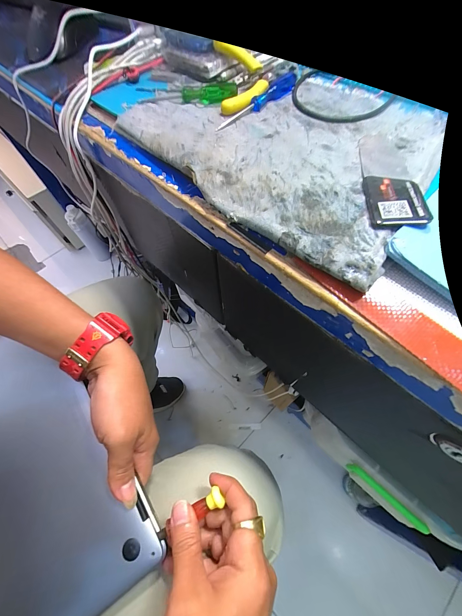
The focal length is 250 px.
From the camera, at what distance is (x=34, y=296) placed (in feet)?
0.801

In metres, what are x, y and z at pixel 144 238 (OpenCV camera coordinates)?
(-0.139, -0.111, 0.410)

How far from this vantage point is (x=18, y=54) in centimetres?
37.9

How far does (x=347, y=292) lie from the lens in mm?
161

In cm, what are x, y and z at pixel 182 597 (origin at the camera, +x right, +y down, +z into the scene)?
(-3.1, 18.8, 16.6)

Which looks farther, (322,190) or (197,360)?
(197,360)

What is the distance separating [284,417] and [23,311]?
805mm

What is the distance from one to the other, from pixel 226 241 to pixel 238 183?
46 mm

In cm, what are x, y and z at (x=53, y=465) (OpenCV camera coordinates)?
(-17.9, 15.9, 25.7)

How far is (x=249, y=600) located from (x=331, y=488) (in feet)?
2.391

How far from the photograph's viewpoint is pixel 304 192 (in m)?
0.192

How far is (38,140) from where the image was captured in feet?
1.418

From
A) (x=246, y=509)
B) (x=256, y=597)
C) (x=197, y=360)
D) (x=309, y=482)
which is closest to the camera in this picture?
(x=256, y=597)

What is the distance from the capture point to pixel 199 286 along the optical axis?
14.18 inches

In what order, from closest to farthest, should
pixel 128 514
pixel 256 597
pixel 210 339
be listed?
1. pixel 256 597
2. pixel 128 514
3. pixel 210 339

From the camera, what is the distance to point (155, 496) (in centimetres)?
26.6

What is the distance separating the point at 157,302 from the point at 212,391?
22.26 inches

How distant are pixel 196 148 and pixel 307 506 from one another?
36.09 inches

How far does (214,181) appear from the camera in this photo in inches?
8.06

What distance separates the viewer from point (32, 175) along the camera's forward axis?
0.960 meters

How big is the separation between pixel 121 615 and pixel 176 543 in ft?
0.305

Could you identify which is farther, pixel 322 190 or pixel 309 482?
pixel 309 482
